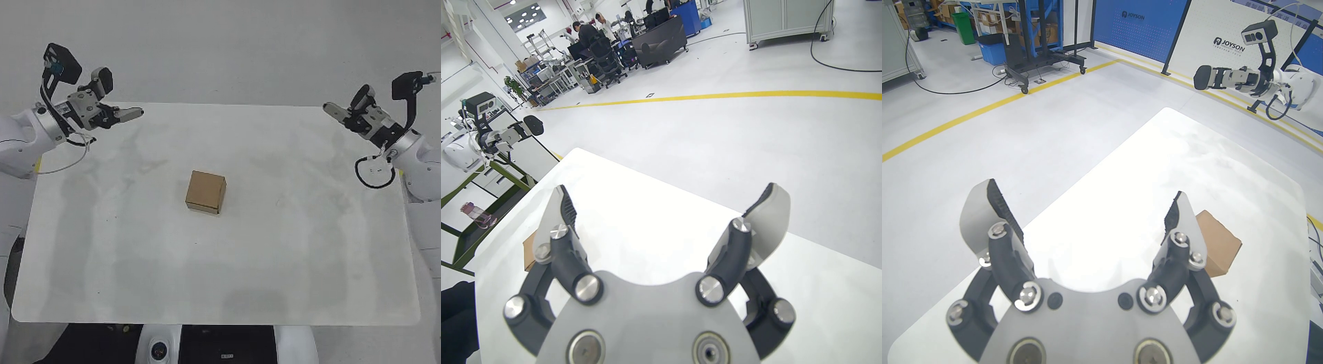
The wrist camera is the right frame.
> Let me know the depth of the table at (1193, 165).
~0.50 m
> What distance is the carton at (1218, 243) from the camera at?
~0.27 m
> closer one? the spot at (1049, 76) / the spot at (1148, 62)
the spot at (1049, 76)
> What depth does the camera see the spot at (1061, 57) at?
~2.11 m
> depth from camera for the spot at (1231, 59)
~2.05 m
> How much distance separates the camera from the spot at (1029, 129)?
~1.46 m
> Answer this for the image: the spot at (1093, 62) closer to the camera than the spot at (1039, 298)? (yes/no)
no
